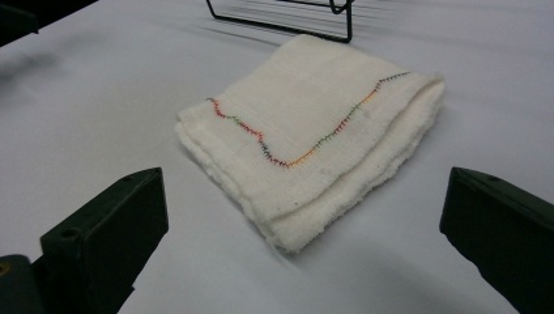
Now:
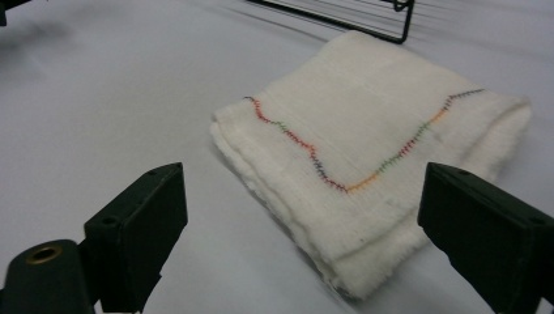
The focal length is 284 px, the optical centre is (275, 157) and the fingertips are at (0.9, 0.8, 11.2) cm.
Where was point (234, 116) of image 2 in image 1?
[196, 115]
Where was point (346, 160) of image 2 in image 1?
[288, 141]
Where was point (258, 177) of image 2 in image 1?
[214, 163]
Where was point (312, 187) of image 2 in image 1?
[259, 166]
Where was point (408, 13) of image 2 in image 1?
[348, 15]
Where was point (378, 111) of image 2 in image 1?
[317, 98]
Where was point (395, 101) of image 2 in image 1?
[333, 89]
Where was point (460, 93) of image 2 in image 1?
[388, 77]
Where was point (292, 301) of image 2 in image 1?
[239, 262]
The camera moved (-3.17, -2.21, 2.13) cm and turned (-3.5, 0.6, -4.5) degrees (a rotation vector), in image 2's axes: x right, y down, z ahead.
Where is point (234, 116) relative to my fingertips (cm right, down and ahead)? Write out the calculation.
Same point in image 1: (196, 115)
Lens distortion: small
Corrected for the turn = (196, 115) rotated by (3.5, -0.6, 4.5) degrees = (196, 91)
Disparity in x = 196 - 234 = -38 px
Pixels from centre = 196 - 275 = -79 px
Depth = (focal length * move right - pixels from centre * move ahead) / disparity = (284 * (-3.17) - (-79) * 2.13) / (-38) = (-900.28 - (-168.27)) / (-38) = -732.01 / (-38) = 19.3 cm
Right of the camera = (x - centre x) * depth / focal length = (234 - 275) * 19.3 / 284 = -2.8 cm
Down from the camera = (y - centre y) * depth / focal length = (116 - 157) * 19.3 / 284 = -2.8 cm
From the fingertips = (right, down, depth) - fingertips = (-2.8, -2.8, 19.3) - (0.9, 0.8, 11.2) = (-3.7, -3.6, 8.1) cm
Between the fingers? no
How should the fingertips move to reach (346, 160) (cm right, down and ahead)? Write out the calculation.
Same point in image 1: (288, 141)
Lens distortion: small
Corrected for the turn = (288, 141) rotated by (3.5, -0.6, 4.5) degrees = (287, 125)
Disparity in x = 287 - 346 = -59 px
Pixels from centre = 287 - 275 = 12 px
Depth = (focal length * move right - pixels from centre * move ahead) / disparity = (284 * (-3.17) - 12 * 2.13) / (-59) = (-900.28 - 25.56) / (-59) = -925.84 / (-59) = 15.7 cm
Right of the camera = (x - centre x) * depth / focal length = (346 - 275) * 15.7 / 284 = 3.9 cm
Down from the camera = (y - centre y) * depth / focal length = (160 - 157) * 15.7 / 284 = 0.2 cm
From the fingertips = (right, down, depth) - fingertips = (3.9, 0.2, 15.7) - (0.9, 0.8, 11.2) = (3.0, -0.6, 4.5) cm
Between the fingers? no
